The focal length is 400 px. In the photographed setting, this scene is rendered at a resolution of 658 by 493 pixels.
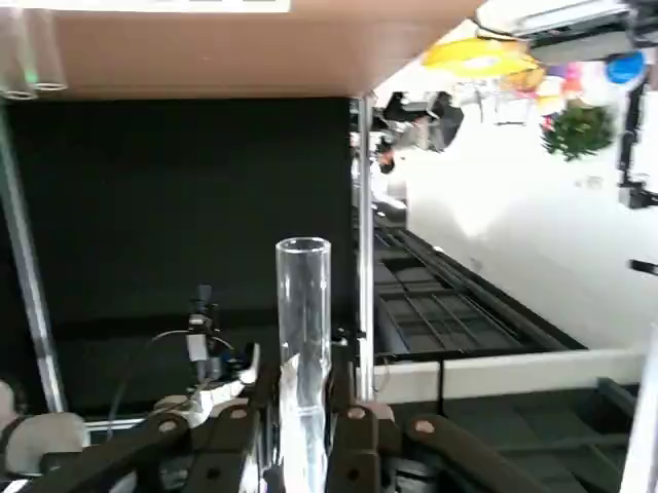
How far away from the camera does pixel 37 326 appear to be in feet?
4.408

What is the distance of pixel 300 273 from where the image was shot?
0.129 meters

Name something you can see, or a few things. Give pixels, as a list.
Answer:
- clear glass test tube [302,348]

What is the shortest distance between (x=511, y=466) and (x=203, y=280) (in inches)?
56.87

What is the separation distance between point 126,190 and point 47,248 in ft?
1.113

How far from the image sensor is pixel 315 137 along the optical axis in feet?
4.463

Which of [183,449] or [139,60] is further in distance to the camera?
[139,60]

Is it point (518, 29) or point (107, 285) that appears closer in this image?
point (518, 29)

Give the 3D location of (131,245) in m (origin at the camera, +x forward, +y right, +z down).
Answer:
(1.378, -0.693, -0.021)

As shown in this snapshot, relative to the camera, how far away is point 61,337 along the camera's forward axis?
1416 millimetres

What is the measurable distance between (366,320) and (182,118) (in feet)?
3.127

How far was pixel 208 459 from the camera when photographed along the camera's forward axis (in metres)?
0.083

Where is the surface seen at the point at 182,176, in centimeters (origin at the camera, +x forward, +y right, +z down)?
(134.1, -50.0, -25.7)

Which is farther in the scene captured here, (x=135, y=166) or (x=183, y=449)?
(x=135, y=166)

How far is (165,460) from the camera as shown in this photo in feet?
0.320

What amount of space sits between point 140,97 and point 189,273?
1.964 ft

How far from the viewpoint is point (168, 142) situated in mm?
1311

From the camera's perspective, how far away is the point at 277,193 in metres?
1.389
